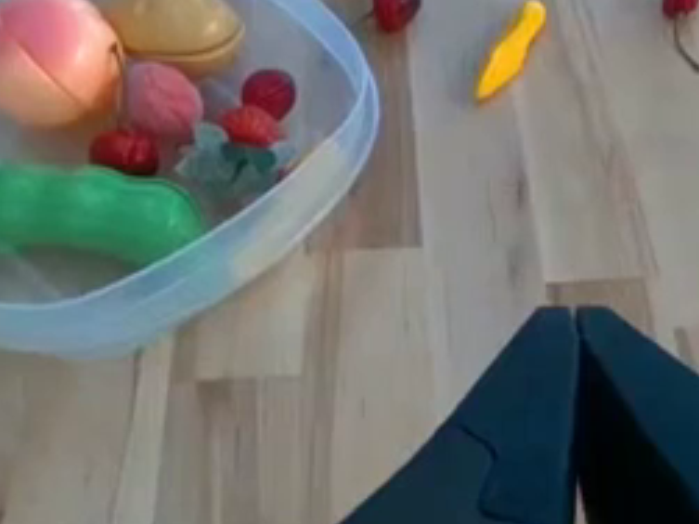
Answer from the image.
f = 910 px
Along the camera's viewing axis, the red fruit located at (396,4) is 0.392 meters out.
Checking the peach-coloured fruit located at (45,48) against the surface at (371,40), the farther from the camera turns out to be the surface at (371,40).
The distance between the lens and the green pepper located at (87,210) is 0.313 meters.
Measured from the camera, the surface at (107,204) is 0.313 meters away.
The surface at (123,324) sits 0.306 meters from the camera.
